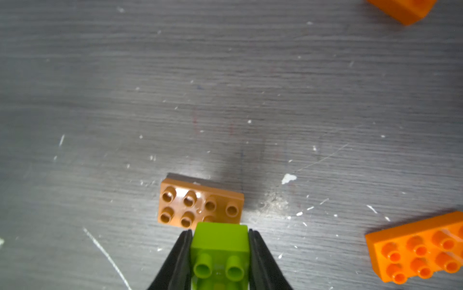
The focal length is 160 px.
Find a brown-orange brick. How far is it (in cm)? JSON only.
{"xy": [200, 203], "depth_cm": 11.7}
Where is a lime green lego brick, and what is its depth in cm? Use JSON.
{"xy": [220, 237], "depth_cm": 8.5}
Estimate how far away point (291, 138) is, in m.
0.115
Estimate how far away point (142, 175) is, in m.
0.131
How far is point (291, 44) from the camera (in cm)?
10.5
